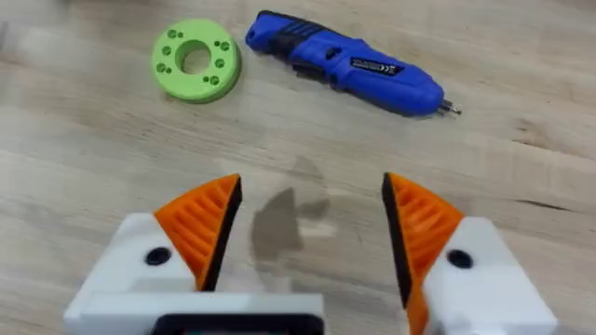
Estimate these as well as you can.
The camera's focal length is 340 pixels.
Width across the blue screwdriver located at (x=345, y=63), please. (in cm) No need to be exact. 5
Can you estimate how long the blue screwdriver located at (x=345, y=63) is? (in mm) 222
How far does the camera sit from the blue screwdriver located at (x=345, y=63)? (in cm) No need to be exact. 33
